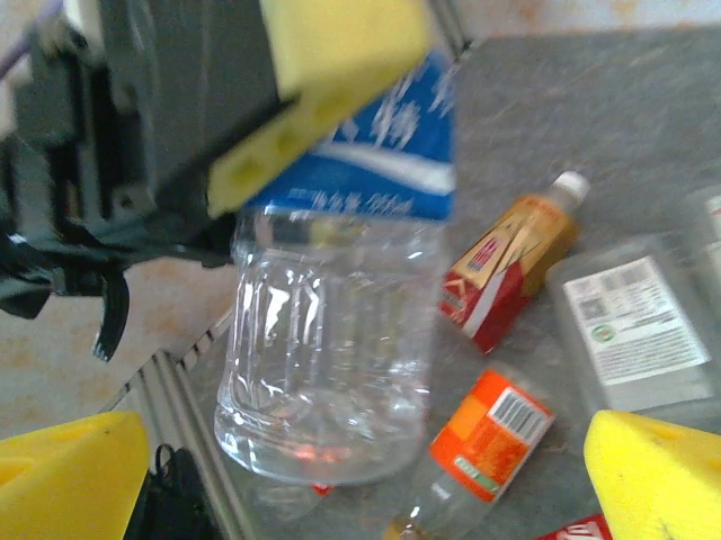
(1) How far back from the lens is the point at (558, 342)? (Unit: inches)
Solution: 14.4 inches
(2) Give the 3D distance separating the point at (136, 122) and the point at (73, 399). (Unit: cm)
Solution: 70.7 centimeters
